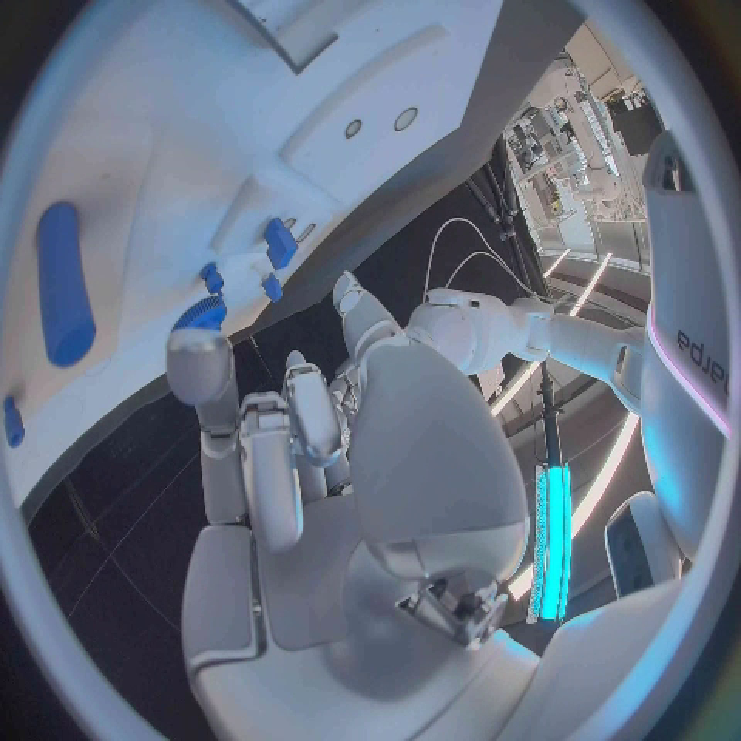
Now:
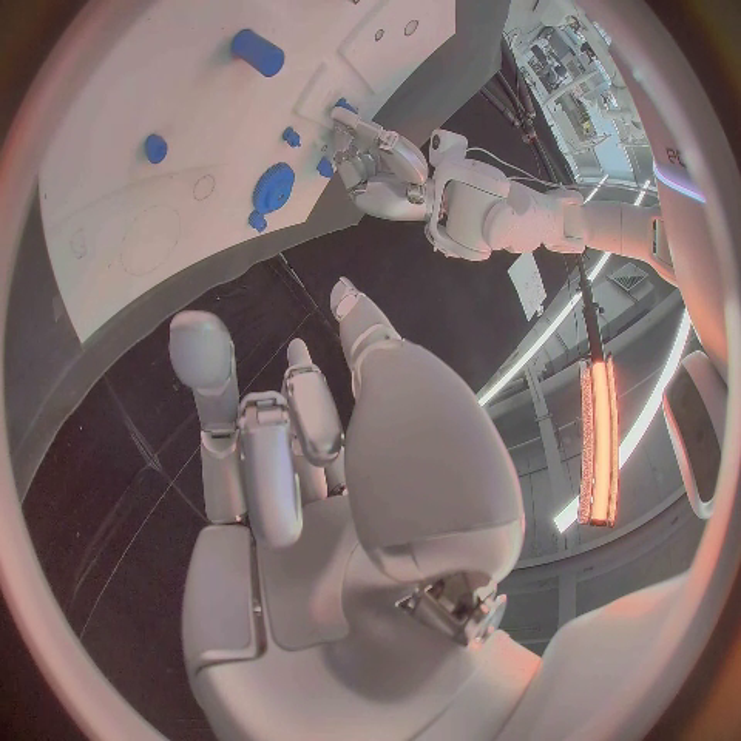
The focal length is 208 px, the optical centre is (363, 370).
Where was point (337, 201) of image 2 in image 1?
[293, 296]
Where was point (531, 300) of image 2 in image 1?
[491, 382]
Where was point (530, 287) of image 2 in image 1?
[490, 370]
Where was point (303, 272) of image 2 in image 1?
[259, 339]
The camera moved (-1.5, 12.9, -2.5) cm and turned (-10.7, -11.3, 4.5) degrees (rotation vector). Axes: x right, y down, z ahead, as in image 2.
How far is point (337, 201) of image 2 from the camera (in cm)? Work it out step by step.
In image 1: (293, 296)
Lens distortion: too large to triangulate
Depth ≈ 43.2 cm
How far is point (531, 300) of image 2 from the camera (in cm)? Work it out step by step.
In image 1: (491, 382)
Lens distortion: too large to triangulate
Depth ≈ 99.9 cm
